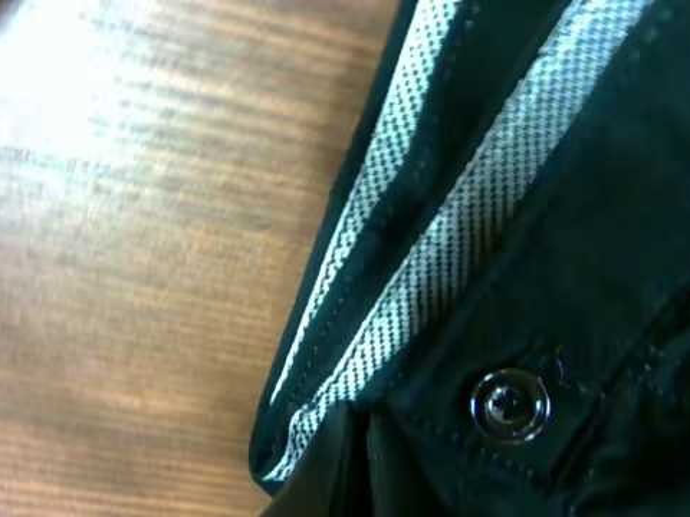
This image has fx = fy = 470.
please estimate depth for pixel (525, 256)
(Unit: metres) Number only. 0.096
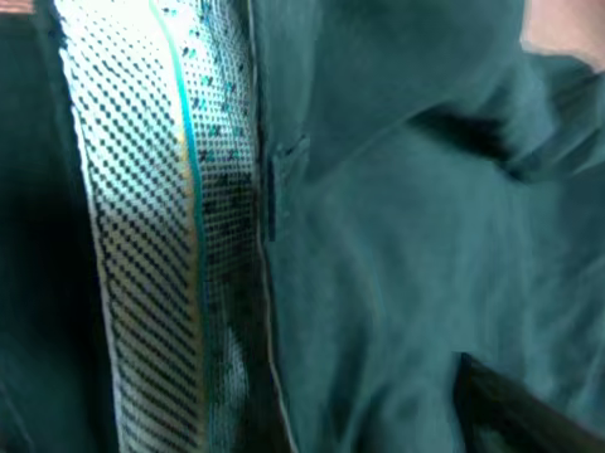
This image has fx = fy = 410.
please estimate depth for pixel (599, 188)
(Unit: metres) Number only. 0.261
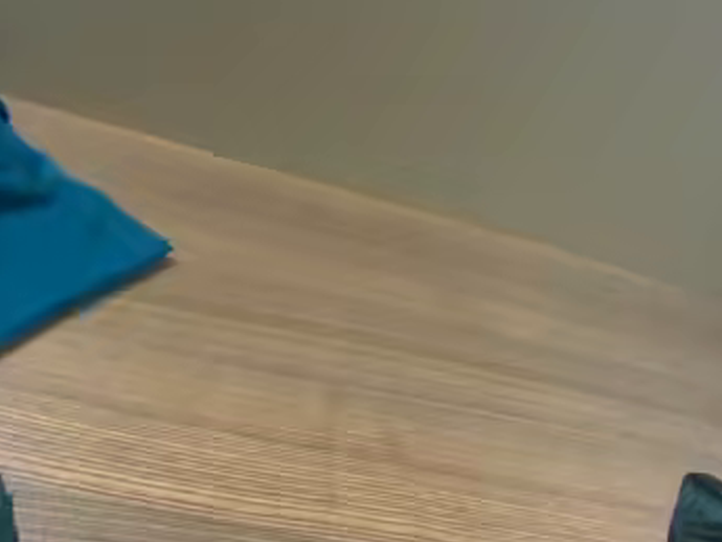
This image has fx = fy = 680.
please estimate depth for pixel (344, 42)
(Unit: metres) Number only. 0.562
